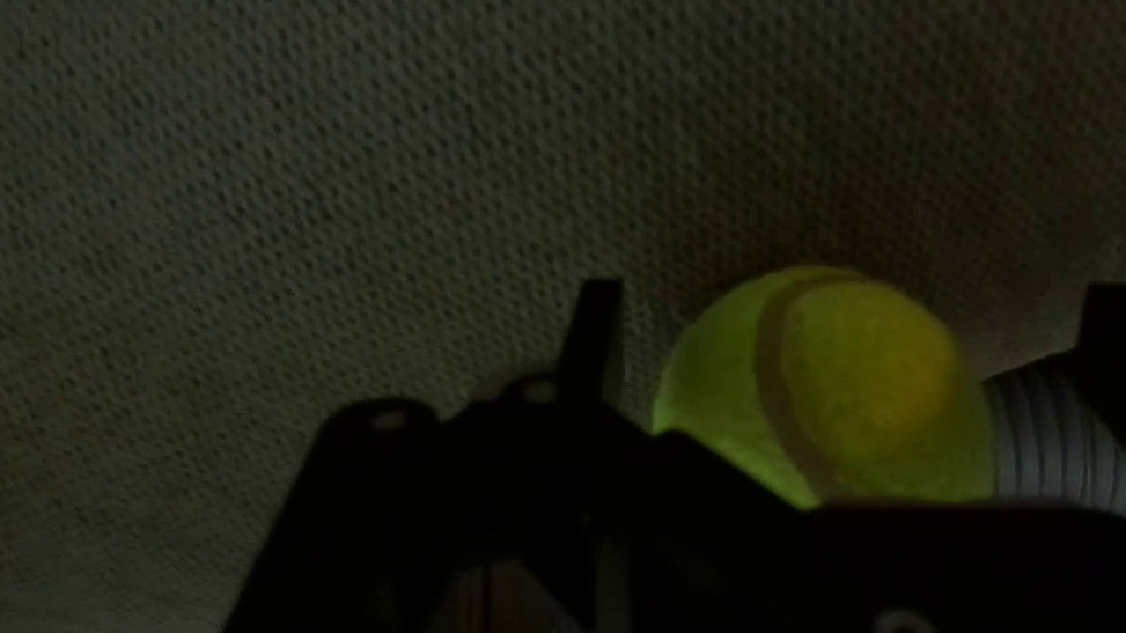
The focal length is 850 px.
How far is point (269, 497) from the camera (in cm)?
20.1
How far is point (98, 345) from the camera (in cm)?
17.3
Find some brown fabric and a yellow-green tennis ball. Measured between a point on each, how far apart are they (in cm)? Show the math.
Brown fabric: at (399, 61), depth ≈ 15.0 cm
Yellow-green tennis ball: at (822, 388), depth ≈ 14.1 cm
Difference in the image plane ≈ 9.2 cm
Depth difference = 15.0 − 14.1 = 0.9 cm
Distance = √(difference in the image plane² + depth difference²) = √(9.2² + 0.9²) = 9.2 cm
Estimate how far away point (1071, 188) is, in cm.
17.4
